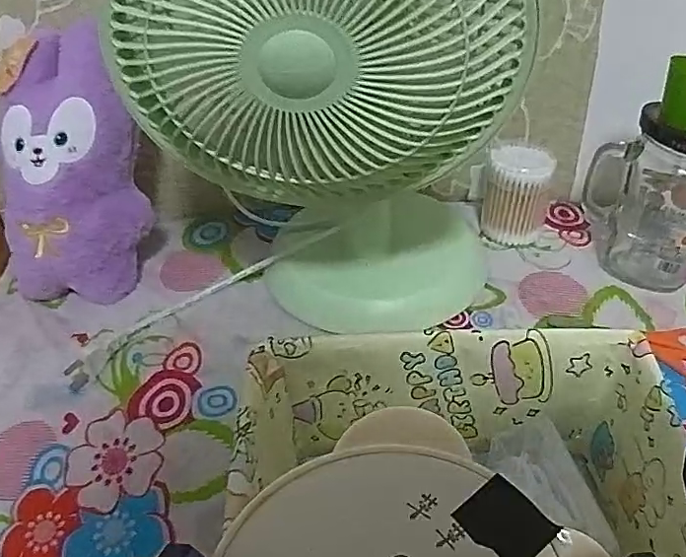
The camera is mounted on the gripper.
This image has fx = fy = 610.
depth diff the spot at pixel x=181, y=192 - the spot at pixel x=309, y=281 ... 3.7 inches.
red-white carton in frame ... N.
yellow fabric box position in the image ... x=458, y=381
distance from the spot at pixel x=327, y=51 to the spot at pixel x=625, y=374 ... 8.3 inches.
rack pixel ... No rack in view.
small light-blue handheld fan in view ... N.
